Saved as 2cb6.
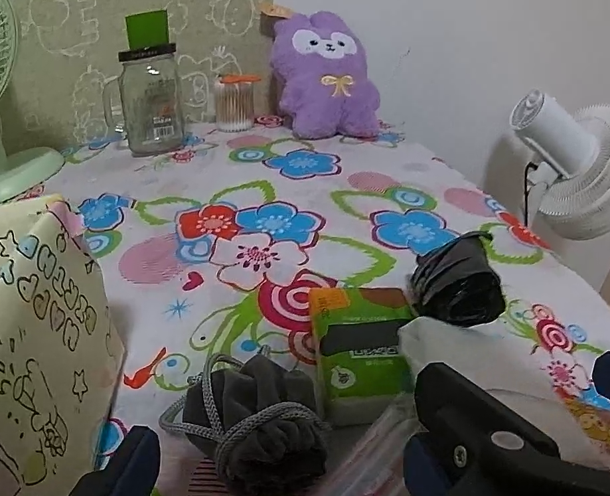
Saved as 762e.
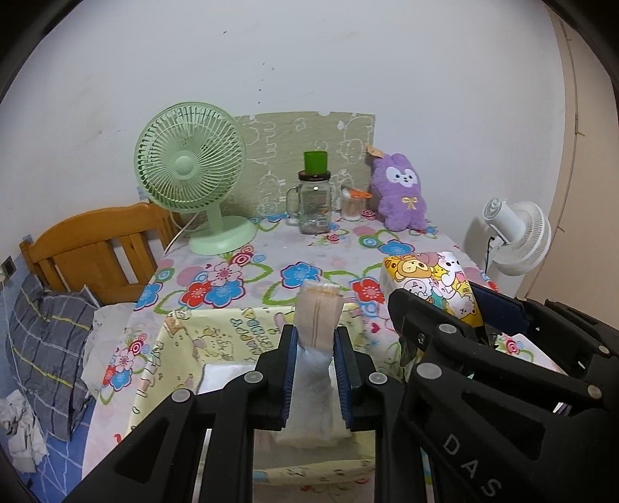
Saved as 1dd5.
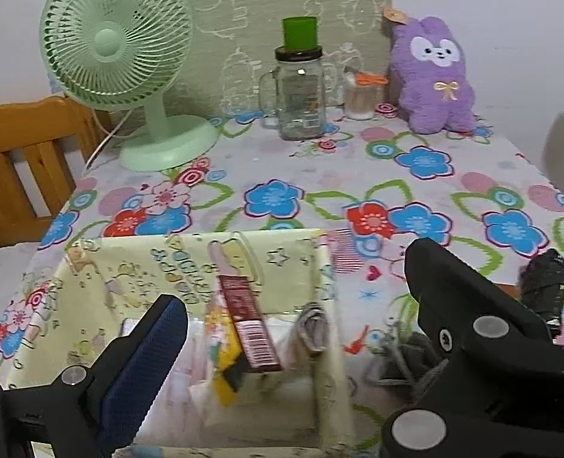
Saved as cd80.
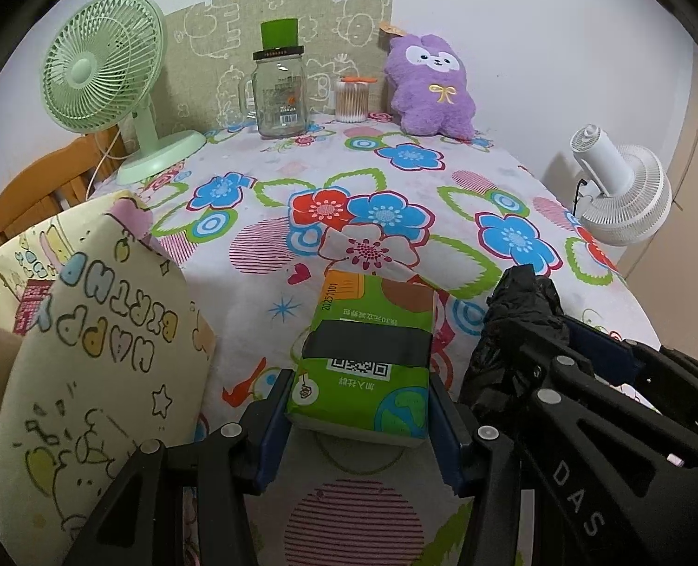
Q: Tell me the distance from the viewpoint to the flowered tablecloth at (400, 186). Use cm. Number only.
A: 26.1
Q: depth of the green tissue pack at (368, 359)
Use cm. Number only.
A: 10.5
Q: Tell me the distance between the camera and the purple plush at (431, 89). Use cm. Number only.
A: 34.3
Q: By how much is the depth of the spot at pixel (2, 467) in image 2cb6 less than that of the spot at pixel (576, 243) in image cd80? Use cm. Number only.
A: 13.7
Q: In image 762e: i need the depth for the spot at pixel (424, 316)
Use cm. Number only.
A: 9.6
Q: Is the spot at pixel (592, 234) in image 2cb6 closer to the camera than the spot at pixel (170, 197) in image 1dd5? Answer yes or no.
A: no
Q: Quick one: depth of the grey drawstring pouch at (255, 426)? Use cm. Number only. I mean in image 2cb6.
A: 13.3
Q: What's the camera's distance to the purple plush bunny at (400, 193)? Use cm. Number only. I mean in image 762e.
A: 54.3
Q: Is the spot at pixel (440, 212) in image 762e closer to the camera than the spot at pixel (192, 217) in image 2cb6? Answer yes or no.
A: no
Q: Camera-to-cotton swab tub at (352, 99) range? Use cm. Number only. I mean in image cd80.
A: 39.6
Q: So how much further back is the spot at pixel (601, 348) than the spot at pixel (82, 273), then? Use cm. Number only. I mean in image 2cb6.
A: 5.8
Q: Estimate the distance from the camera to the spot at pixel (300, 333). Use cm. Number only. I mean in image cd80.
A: 15.3
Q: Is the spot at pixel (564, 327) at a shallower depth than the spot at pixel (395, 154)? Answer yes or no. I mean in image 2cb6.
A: yes
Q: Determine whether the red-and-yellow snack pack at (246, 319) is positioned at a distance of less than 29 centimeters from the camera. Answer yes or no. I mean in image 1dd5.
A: yes
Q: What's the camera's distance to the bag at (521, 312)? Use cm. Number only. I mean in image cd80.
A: 12.0
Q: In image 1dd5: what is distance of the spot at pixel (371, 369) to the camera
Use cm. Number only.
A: 26.6
